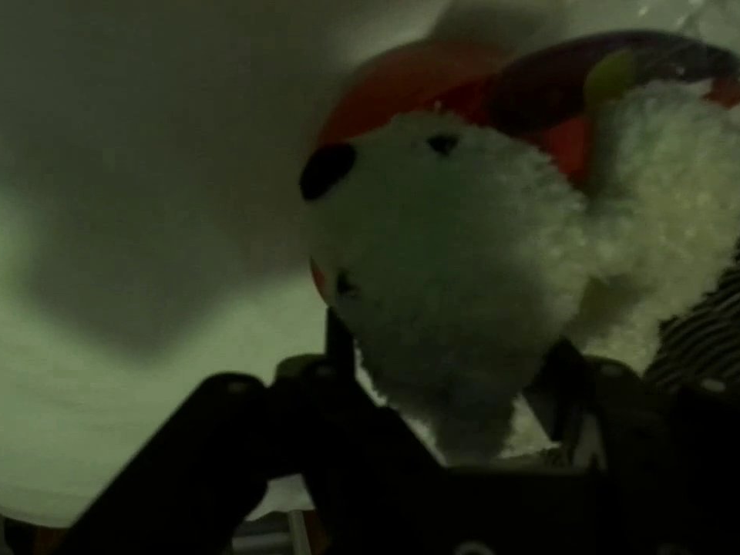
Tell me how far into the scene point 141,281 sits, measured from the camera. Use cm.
23.0 centimetres
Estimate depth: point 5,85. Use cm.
16.8 centimetres
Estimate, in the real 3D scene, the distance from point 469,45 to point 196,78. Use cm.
9.6 centimetres
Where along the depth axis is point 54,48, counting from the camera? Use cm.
16.6 centimetres
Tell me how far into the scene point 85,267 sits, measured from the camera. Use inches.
8.6 inches
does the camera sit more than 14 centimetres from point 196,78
yes
